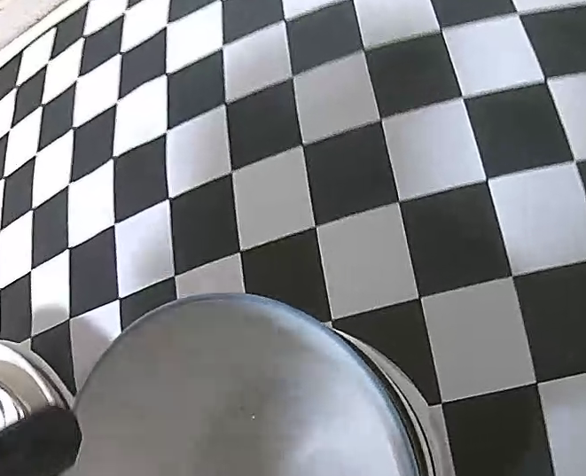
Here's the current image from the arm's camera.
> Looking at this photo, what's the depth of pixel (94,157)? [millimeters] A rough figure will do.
322 millimeters
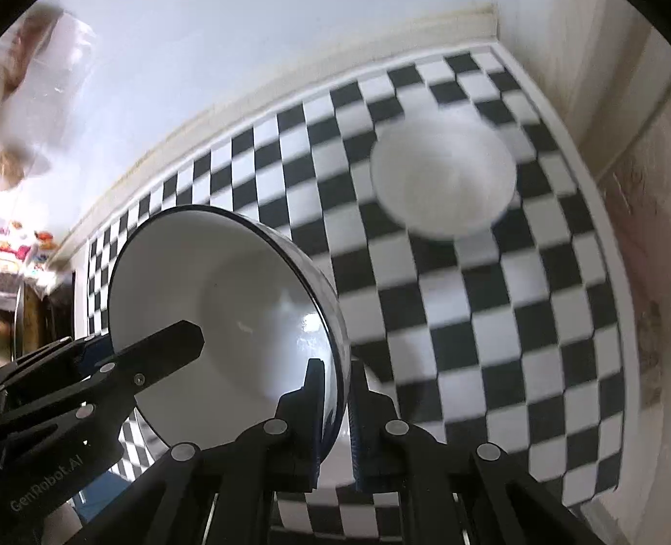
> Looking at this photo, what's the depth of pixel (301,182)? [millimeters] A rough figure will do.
333 millimeters
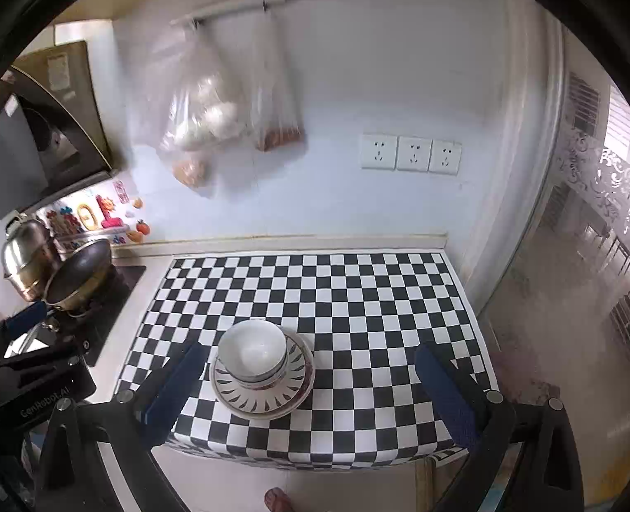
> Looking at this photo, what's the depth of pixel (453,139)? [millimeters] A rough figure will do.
540 millimeters
